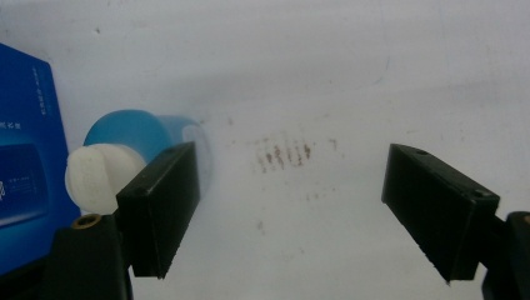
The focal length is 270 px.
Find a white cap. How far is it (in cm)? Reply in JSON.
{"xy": [105, 165], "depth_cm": 11.3}
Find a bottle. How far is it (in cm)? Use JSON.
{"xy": [129, 135], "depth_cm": 14.1}
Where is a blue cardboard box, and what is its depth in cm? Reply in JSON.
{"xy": [39, 209], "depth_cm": 24.4}
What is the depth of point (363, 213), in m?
0.326
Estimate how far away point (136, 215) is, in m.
0.070
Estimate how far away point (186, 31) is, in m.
0.301
